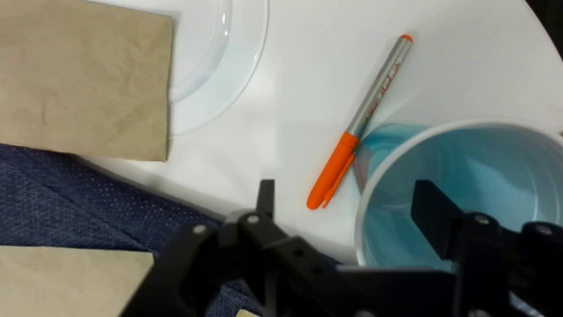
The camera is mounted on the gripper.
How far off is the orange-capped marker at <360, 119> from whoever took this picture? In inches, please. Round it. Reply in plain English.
Roughly 9 in.
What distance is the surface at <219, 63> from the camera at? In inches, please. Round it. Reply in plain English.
That's 9 in.
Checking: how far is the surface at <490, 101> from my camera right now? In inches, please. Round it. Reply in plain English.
It's roughly 9 in from the lens.
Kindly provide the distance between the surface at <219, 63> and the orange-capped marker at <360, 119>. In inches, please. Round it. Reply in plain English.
Roughly 4 in.
